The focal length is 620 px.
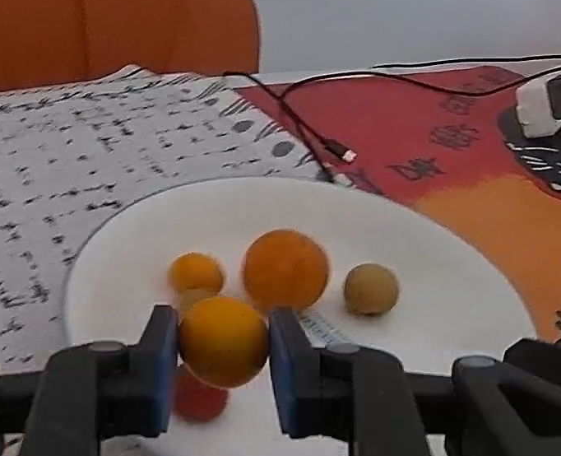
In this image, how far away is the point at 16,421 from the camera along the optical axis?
0.293 feet

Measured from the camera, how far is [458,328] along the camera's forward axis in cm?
28.4

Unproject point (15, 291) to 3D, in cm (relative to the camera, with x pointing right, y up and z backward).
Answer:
(-12.8, -3.3, -27.8)

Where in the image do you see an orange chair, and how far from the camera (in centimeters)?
(85, 5), 74.0 centimeters

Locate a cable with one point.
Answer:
(337, 150)

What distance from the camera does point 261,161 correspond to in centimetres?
43.4

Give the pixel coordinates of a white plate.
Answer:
(439, 268)

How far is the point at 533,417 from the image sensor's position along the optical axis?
88mm

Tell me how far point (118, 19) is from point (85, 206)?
504 millimetres

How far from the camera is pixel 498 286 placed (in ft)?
0.940

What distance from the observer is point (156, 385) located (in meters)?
0.099

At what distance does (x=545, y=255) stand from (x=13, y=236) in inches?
13.48

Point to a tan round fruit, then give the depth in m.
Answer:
[370, 288], 0.293 m

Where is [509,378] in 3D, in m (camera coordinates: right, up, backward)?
(0.038, -0.025, -0.095)

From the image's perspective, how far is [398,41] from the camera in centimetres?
99.2

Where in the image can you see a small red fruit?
(199, 400)

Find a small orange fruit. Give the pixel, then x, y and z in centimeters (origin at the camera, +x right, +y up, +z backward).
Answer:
(197, 272), at (-3.9, -2.1, -28.3)

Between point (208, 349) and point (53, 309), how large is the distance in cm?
16.9

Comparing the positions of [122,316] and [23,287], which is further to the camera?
[23,287]

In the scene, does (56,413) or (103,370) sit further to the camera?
(103,370)

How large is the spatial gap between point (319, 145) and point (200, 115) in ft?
0.320

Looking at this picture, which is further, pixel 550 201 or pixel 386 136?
pixel 386 136

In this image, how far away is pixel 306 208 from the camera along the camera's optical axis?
33.3 centimetres
